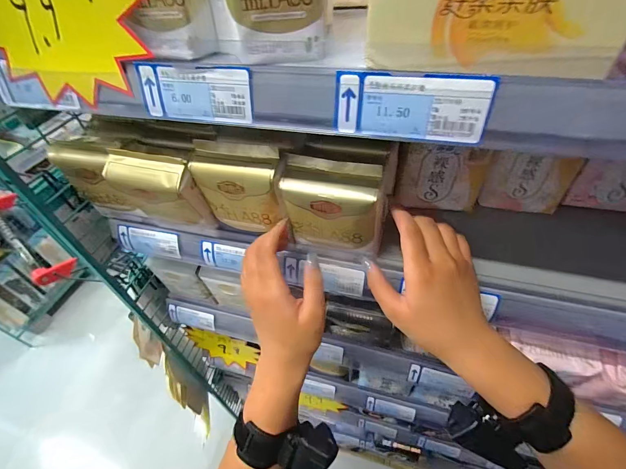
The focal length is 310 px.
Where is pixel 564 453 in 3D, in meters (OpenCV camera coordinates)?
(0.226, 0.197, 0.280)

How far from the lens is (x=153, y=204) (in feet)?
1.104

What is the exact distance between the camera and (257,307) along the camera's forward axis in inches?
11.19

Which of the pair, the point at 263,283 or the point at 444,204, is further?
the point at 444,204

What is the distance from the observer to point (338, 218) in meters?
0.287

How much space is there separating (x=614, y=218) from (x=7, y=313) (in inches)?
88.68

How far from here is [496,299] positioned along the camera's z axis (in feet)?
1.019

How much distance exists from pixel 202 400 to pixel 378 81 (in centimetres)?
81.4

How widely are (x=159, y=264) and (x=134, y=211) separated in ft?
0.401

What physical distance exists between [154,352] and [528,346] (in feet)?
2.005

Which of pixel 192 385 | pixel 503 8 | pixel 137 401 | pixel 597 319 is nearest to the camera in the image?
pixel 503 8

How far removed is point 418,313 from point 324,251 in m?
0.119

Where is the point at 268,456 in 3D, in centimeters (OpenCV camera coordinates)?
(-4.2, 20.9, 29.3)

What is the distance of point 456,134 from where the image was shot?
0.198m

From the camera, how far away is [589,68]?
165mm

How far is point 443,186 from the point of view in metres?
0.366

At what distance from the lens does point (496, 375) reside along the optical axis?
260mm

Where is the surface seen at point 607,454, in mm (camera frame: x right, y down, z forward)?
(246, 184, 261)

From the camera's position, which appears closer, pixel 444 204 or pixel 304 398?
pixel 444 204

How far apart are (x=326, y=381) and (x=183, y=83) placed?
0.588 m

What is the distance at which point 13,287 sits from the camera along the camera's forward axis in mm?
1549

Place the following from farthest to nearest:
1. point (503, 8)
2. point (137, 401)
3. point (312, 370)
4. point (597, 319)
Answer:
1. point (137, 401)
2. point (312, 370)
3. point (597, 319)
4. point (503, 8)

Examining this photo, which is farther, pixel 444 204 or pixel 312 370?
pixel 312 370
